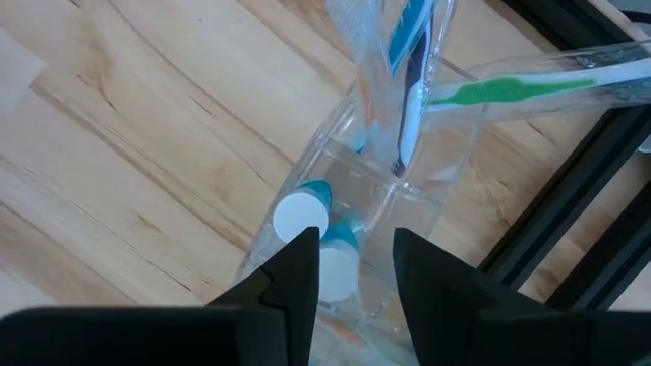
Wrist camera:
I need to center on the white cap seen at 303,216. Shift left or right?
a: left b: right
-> a
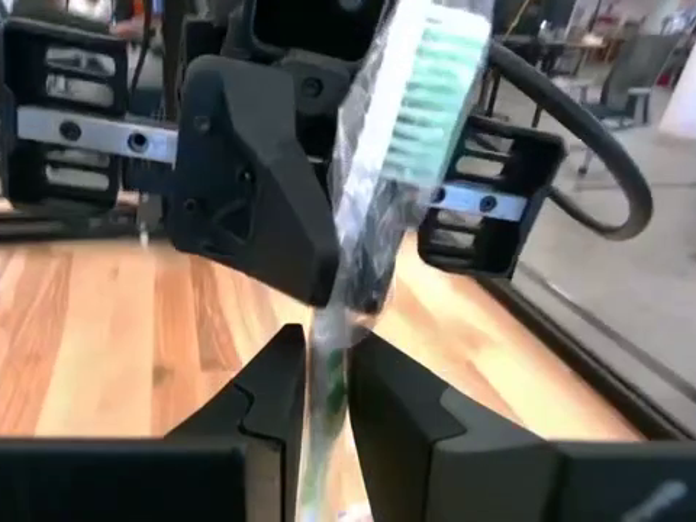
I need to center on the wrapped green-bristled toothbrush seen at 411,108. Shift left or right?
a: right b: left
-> a
